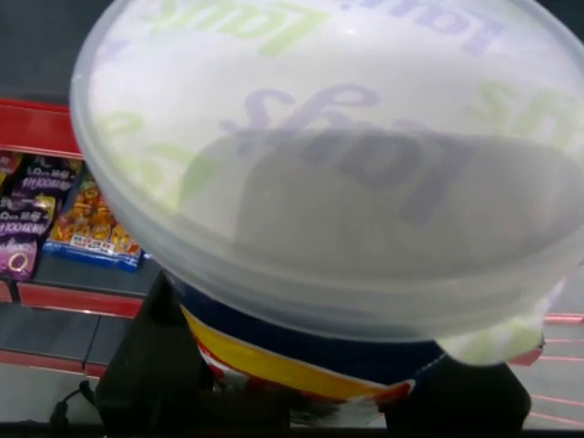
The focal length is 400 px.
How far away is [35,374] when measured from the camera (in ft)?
3.15

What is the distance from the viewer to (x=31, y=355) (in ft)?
3.00

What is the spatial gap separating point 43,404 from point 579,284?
1536 millimetres

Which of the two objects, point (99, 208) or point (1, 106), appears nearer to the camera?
point (1, 106)

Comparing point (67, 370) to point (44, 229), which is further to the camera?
point (67, 370)

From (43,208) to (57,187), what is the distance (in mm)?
46

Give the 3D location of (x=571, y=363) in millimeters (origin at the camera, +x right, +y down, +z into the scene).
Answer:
(746, 388, 1151)

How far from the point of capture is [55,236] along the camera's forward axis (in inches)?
24.64

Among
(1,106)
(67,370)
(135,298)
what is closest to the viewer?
(1,106)

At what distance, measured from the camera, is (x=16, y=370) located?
37.76 inches

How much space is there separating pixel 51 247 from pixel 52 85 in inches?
16.68

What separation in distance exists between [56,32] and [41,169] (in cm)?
47.2

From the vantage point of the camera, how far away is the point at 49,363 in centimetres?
92.6

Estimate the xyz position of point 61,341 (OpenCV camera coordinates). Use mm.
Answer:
(-562, 299, 929)

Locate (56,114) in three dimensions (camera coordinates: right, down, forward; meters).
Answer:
(-0.172, -0.076, 0.279)

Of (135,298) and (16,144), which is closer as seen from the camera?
(16,144)

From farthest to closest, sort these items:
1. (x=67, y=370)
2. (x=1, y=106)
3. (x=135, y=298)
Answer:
(x=67, y=370) → (x=135, y=298) → (x=1, y=106)

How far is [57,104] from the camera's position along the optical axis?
11.01 inches

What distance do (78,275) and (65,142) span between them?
0.40 m

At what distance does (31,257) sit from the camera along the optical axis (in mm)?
619

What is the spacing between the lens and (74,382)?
956 millimetres

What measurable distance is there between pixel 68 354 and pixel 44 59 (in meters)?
0.84

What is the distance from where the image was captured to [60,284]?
0.61 m
